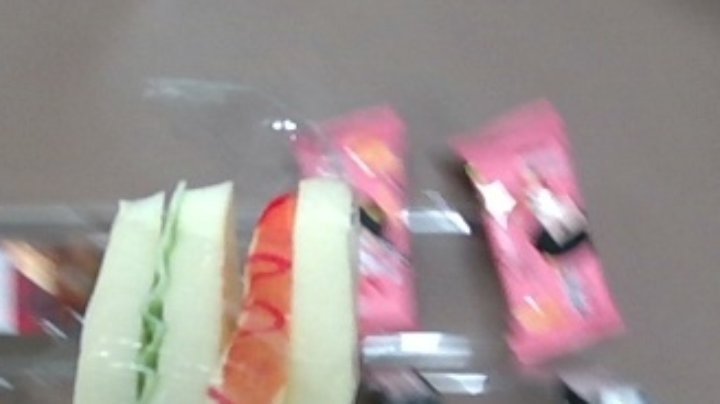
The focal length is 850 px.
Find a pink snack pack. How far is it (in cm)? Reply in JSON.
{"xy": [519, 159], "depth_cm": 43.7}
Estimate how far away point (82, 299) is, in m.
0.451
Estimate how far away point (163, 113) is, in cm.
51.1
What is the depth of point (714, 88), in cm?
49.0
